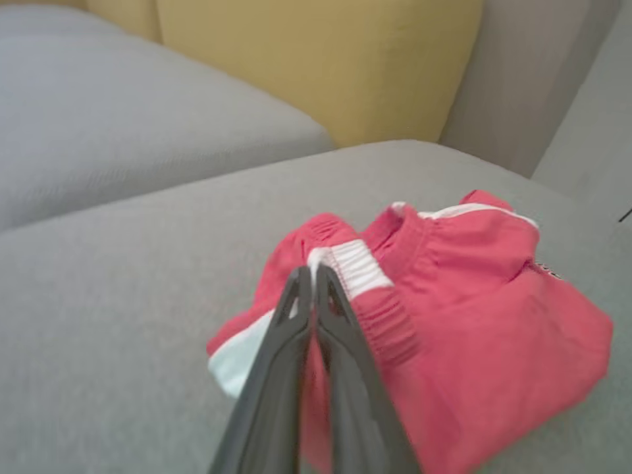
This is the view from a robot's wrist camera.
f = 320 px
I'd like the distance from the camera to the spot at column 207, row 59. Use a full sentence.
In this image, the depth of the spot at column 207, row 59 is roughly 103.4 cm.
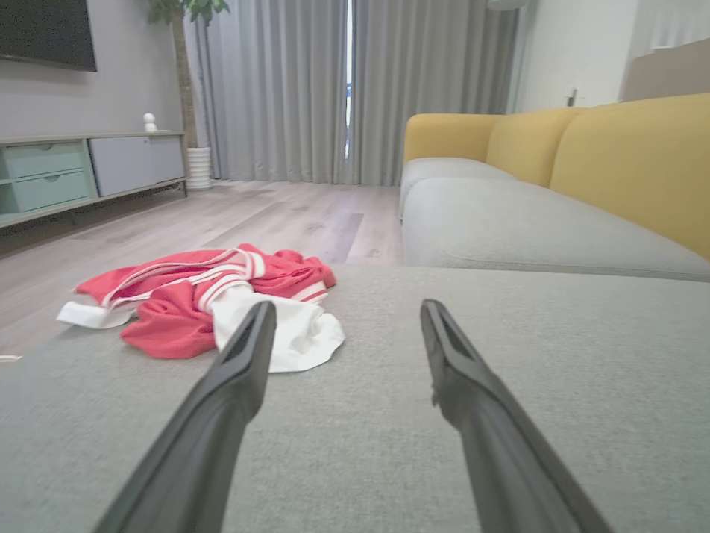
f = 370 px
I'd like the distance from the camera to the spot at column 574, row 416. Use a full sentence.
In this image, the depth of the spot at column 574, row 416 is roughly 23.8 cm.
